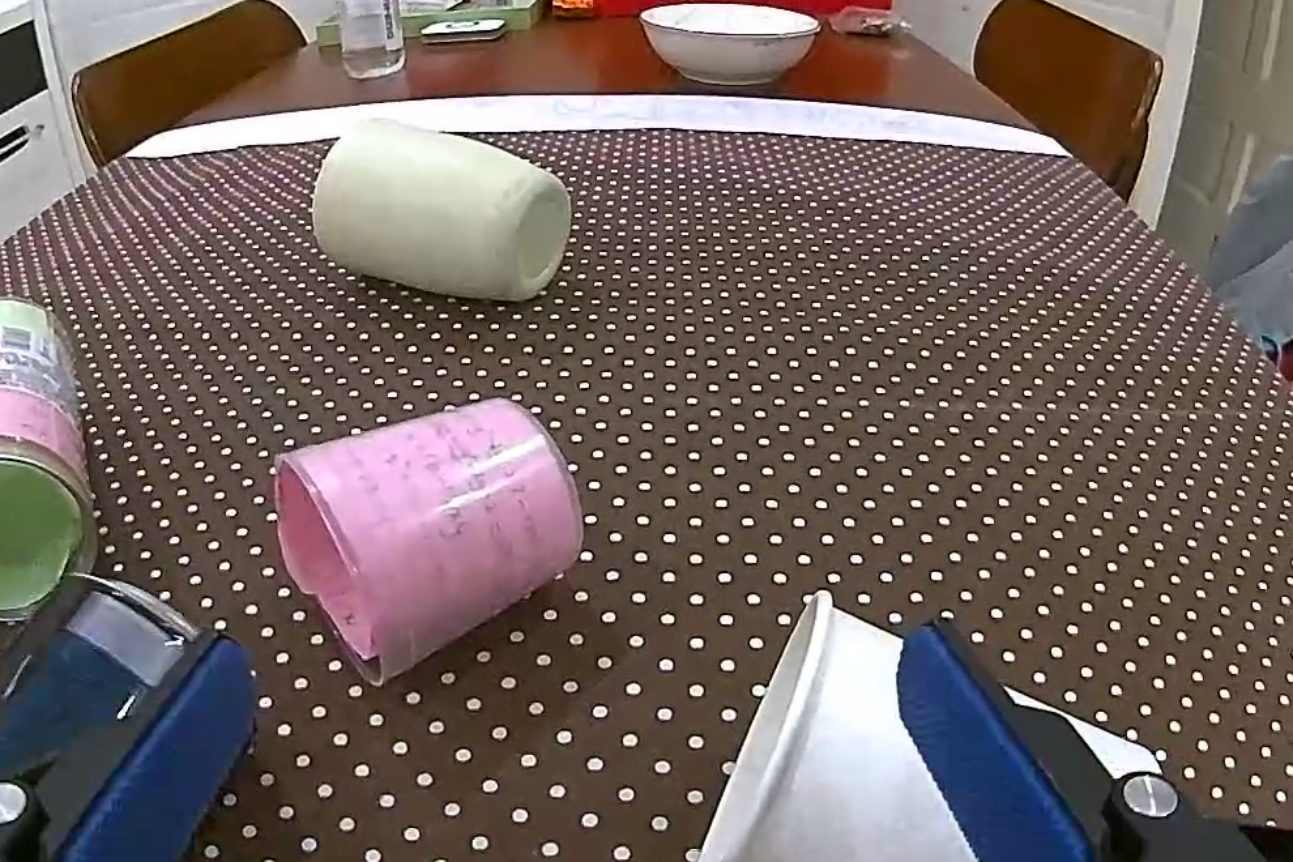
What distance is there between the white cup at <451, 214> and the plain pink cup at <414, 526>? A rough figure will do. Reply in plain English.
=> 186 mm or so.
How far is the white cup at <451, 214> from me, looking through this camera? A rough figure will do. Reply in plain English.
=> Somewhere near 339 mm.
How wide should I open the fingers to get around the white cup at <451, 214>? A rough figure will do. Reply in plain English.
=> About 71 mm, judging by the image.
I'd like the distance from the camera to the white bowl at <718, 43>. A rough figure will do. Reply in plain English.
=> It's about 645 mm away.
I'm about to grab the plain pink cup at <414, 526>. How wide is it? A rough figure will do. Reply in plain English.
=> It's about 58 mm across.
